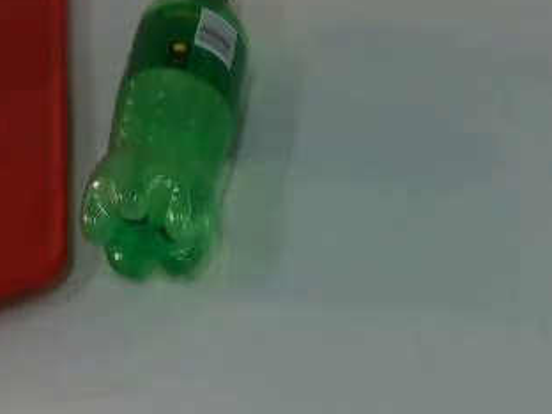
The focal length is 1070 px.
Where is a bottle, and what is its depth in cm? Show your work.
Pixel: (153, 197)
Endpoints: (116, 103), (236, 126)
Apparent size = √((236 - 116)² + (126 - 103)²) = 122 px
True size ≈ 5.9 cm
Depth = focal length · true size / apparent size = 1070 · 5.9 / 122 = 51.7 cm
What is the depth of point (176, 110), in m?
0.525
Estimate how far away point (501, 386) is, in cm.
48.0
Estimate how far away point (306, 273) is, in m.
0.527
